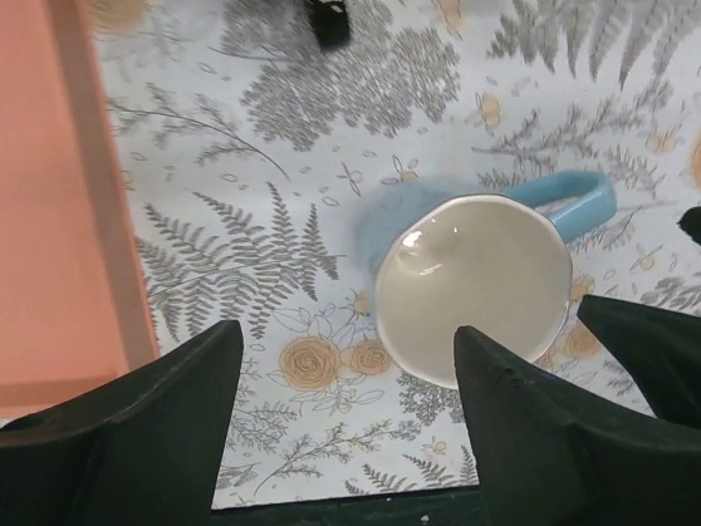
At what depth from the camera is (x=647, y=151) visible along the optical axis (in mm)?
298

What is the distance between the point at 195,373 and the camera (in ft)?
0.351

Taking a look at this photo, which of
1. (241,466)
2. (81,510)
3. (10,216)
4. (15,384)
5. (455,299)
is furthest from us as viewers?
(241,466)

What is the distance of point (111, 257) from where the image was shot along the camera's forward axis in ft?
0.868

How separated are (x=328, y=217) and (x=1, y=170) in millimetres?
177

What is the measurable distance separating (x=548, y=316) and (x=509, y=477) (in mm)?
118

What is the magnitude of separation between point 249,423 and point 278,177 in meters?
0.168

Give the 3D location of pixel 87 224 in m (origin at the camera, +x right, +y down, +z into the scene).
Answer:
(-0.133, -0.020, 0.248)

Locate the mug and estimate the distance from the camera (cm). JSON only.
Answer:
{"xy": [474, 284], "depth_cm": 22.7}

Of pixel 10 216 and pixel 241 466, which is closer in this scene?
pixel 10 216

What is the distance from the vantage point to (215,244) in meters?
0.295

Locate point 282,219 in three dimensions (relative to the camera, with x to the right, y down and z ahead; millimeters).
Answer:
(-41, -26, 294)

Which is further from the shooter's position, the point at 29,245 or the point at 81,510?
the point at 29,245

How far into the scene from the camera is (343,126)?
280 millimetres

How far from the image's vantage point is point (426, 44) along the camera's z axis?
10.66 inches

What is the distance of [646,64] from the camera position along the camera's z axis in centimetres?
28.3

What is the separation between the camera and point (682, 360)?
0.453ft

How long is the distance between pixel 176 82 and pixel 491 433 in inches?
9.57
